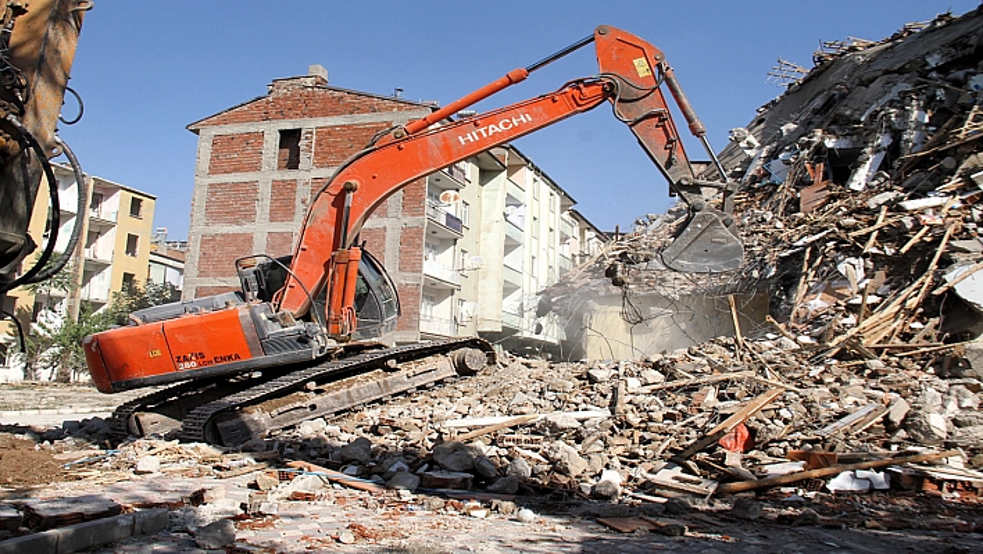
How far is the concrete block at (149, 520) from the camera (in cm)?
453.9
